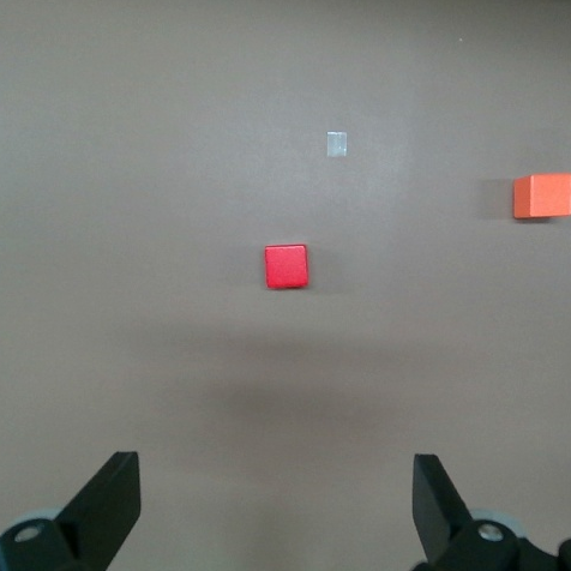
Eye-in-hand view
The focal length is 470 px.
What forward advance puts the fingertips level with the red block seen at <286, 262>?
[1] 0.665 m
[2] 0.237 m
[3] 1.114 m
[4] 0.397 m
[4] 0.397 m
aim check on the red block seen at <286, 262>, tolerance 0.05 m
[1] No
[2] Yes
[1] No
